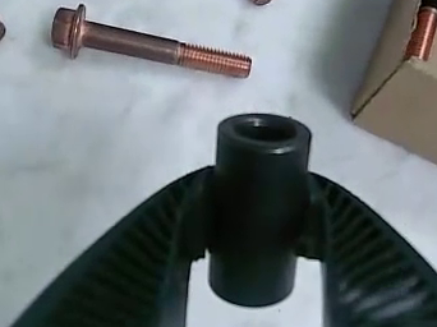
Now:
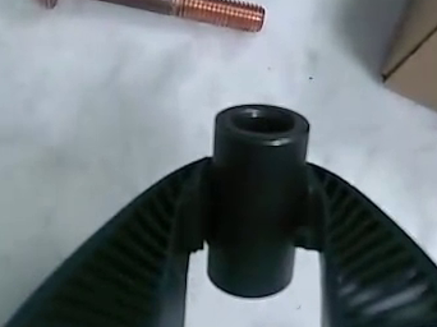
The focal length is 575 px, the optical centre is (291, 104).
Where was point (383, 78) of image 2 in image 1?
[352, 117]
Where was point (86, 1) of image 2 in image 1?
[103, 54]
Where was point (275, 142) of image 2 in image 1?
moved
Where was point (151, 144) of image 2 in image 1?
[155, 172]
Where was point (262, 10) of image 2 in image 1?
[249, 60]
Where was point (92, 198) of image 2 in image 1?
[106, 217]
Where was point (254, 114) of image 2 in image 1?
moved
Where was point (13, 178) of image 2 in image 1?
[40, 200]
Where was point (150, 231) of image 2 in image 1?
on the gripper
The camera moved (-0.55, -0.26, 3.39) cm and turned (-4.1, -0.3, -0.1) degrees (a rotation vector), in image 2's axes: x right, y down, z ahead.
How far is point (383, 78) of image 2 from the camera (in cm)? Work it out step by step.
Match in image 1: (352, 117)
Lens distortion: small
Without the rotation = (352, 117) rotated by (4.1, 0.3, 0.1) degrees = (355, 76)
Parallax in x = 355 − 383 = -28 px
Pixels from centre = 355 − 291 = 64 px
Depth = (focal length × move right − pixels from centre × move ahead) ÷ parallax = (575 × (-0.55) − 64 × 3.39) ÷ (-28) = (-316.25 − 216.96) ÷ (-28) = -533.21 ÷ (-28) = 19.0 cm
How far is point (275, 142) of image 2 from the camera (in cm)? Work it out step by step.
Match in image 1: it moved, so can't triangulate
Depth by eye ≈ 11.6 cm
